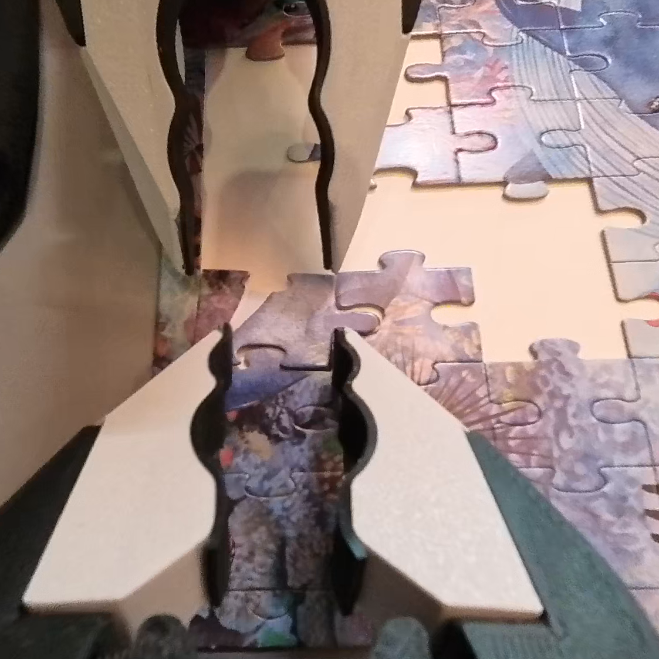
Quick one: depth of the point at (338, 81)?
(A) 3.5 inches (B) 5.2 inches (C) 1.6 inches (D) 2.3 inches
(B)
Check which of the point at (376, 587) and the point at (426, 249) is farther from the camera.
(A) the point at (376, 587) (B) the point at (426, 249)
(B)
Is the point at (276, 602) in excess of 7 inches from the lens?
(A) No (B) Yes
(A)
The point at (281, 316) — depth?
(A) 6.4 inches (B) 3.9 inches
(A)
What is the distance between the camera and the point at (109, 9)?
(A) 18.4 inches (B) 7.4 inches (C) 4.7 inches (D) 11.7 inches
(C)
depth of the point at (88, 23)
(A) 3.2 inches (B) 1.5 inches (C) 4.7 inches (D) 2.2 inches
(C)
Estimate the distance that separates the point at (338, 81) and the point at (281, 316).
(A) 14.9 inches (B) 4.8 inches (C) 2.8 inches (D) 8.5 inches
(C)
